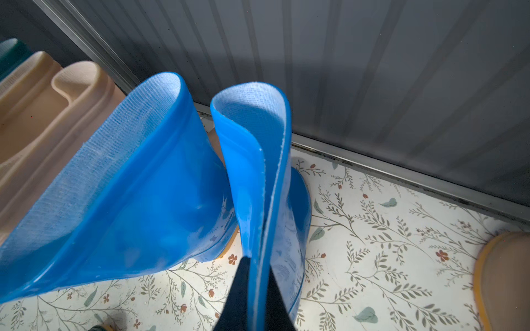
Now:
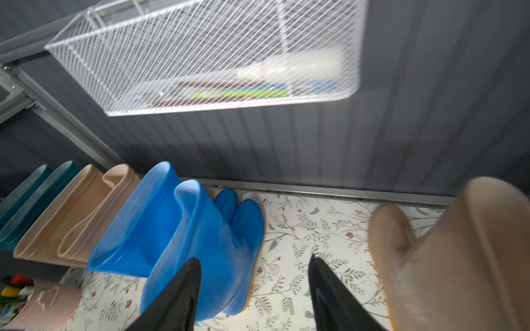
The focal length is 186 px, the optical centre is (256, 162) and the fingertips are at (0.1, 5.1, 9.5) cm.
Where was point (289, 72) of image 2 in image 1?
out of view
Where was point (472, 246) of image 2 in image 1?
out of view
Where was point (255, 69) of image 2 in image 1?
out of view
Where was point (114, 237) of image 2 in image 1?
[57, 220]
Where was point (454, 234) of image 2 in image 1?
out of view
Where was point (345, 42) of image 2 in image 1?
out of view
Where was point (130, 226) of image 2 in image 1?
[92, 201]
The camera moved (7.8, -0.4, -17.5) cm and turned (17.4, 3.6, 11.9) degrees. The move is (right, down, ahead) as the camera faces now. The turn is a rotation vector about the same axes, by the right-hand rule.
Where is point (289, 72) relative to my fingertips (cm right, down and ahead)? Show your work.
In image 1: out of view, so can't triangulate
Estimated depth ≈ 20.7 cm
Right of the camera ≈ 3.7 cm
Down from the camera ≈ -9.4 cm
Offset = (right, down, depth) - fingertips = (3.7, -9.4, 20.7) - (0.1, 5.1, 9.5) = (3.6, -14.5, 11.2) cm
Between the fingers? no
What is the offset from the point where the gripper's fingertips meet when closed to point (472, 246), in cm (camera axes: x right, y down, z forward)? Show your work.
In image 1: out of view, so can't triangulate
Estimated depth ≈ 16.0 cm
Right of the camera ≈ 18.7 cm
Down from the camera ≈ 6.7 cm
Offset = (right, down, depth) - fingertips = (18.7, 6.7, 16.0) - (0.1, 5.1, 9.5) = (18.6, 1.6, 6.5) cm
Between the fingers? no
